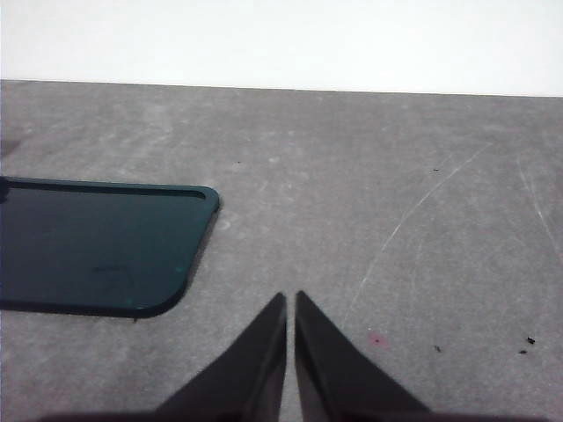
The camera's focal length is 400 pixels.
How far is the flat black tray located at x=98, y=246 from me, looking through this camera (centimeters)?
The range from the camera to the flat black tray located at x=98, y=246 is 32.2 centimeters.
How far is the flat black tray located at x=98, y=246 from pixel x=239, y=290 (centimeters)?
Taking depth into account, the flat black tray located at x=98, y=246 and pixel x=239, y=290 are 12.7 centimeters apart.
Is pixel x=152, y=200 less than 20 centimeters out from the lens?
no
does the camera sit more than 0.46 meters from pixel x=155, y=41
yes
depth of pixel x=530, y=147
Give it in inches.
The distance from the camera to pixel x=530, y=147 is 19.6 inches.
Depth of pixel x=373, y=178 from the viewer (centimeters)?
Pixel x=373, y=178 appears at a camera distance of 43.0 centimeters.
